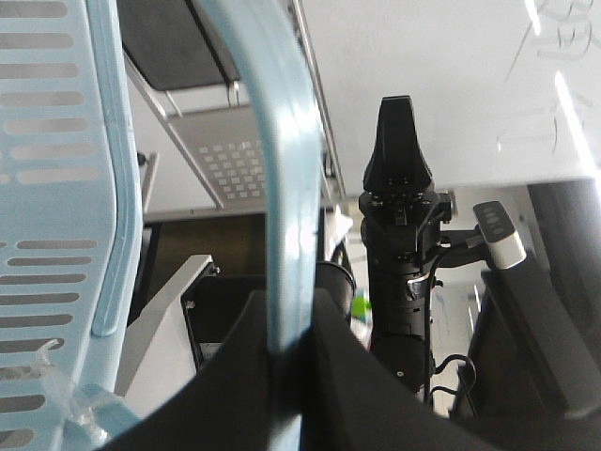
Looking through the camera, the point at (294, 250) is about 8.2 centimetres away.
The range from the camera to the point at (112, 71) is 26.9 centimetres.
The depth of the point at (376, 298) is 41.3 centimetres.
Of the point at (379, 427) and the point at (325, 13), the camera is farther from the point at (325, 13).
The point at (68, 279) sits 26.9 centimetres from the camera.
